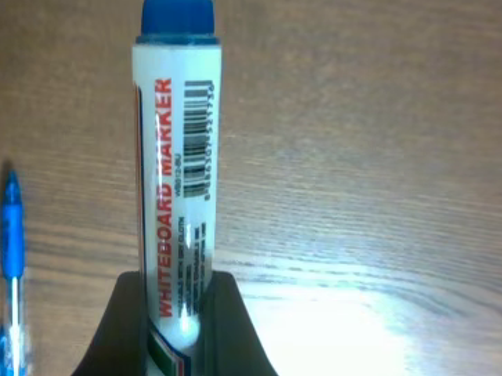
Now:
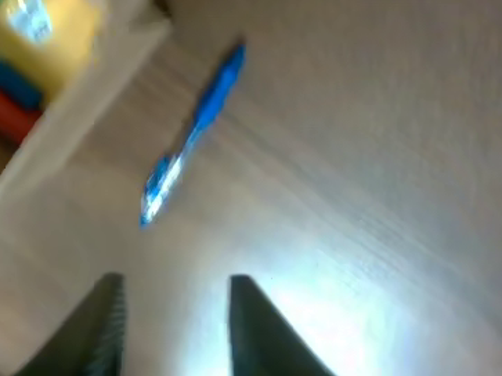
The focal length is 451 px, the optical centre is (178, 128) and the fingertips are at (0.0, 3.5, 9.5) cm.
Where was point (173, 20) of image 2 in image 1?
out of view
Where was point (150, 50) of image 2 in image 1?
out of view
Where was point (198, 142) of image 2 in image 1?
[25, 293]
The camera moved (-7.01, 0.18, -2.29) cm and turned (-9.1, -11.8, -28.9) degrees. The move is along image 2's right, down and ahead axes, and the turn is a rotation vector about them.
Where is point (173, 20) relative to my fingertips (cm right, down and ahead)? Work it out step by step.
In image 1: out of view, so can't triangulate
Depth by eye ~ 28.0 cm
Right of the camera = (x - centre x) * depth / focal length = (173 - 178) * 28.0 / 451 = -0.3 cm
Down from the camera = (y - centre y) * depth / focal length = (20 - 128) * 28.0 / 451 = -6.7 cm
Offset = (right, down, depth) - fingertips = (-0.3, -6.7, 28.0) - (0.0, 3.5, 9.5) = (-0.3, -10.2, 18.5) cm
Is that point where the fingertips would close? no
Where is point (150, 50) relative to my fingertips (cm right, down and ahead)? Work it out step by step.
In image 1: out of view, so can't triangulate
Depth by eye ~ 28.1 cm
Right of the camera = (x - centre x) * depth / focal length = (150 - 178) * 28.1 / 451 = -1.7 cm
Down from the camera = (y - centre y) * depth / focal length = (50 - 128) * 28.1 / 451 = -4.9 cm
Offset = (right, down, depth) - fingertips = (-1.7, -4.9, 28.1) - (0.0, 3.5, 9.5) = (-1.7, -8.4, 18.6) cm
Is that point where the fingertips would close? no
